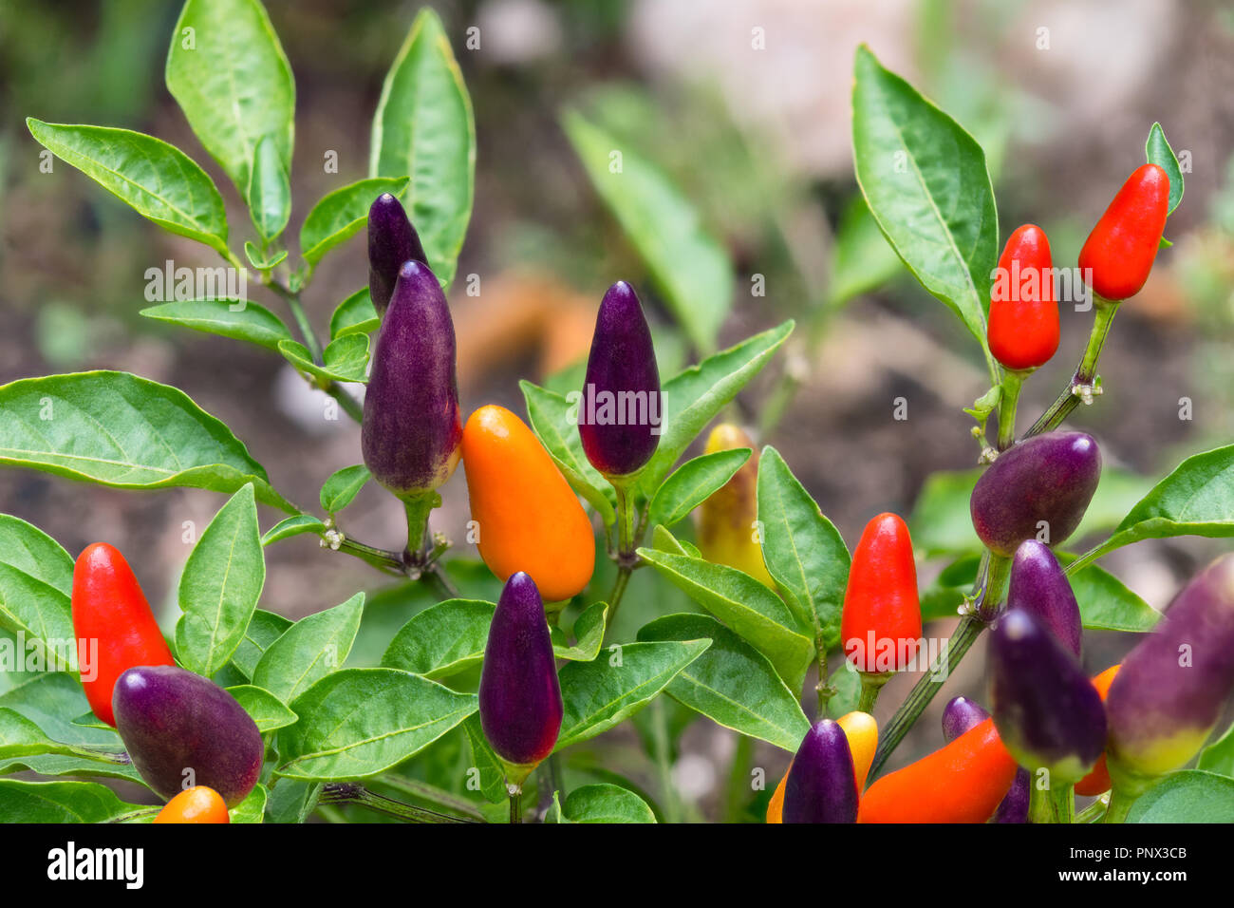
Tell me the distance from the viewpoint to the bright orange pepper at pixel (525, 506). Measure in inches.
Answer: Around 9.3 inches
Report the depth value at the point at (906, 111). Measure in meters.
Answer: Around 0.262 meters
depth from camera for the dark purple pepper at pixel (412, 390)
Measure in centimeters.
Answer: Around 22.7 centimeters
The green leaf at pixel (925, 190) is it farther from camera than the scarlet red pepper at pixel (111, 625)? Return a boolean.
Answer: True
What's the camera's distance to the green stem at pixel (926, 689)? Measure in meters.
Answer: Around 0.244 meters
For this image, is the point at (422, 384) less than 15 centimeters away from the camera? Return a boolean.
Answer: False
